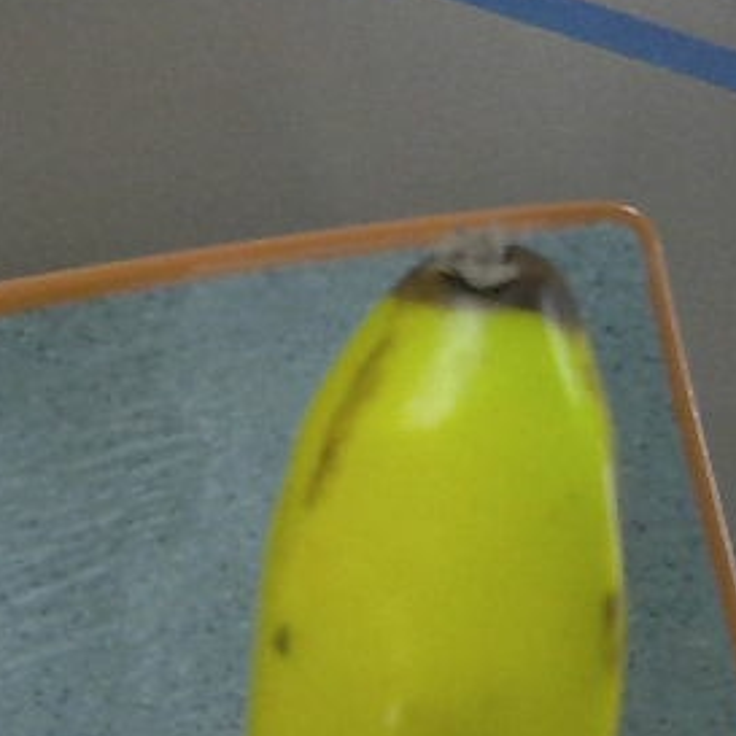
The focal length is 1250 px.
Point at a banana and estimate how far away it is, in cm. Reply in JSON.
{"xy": [435, 691], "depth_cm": 11.5}
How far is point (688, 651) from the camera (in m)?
0.206
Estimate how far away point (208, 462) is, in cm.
19.0
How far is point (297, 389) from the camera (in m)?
0.192
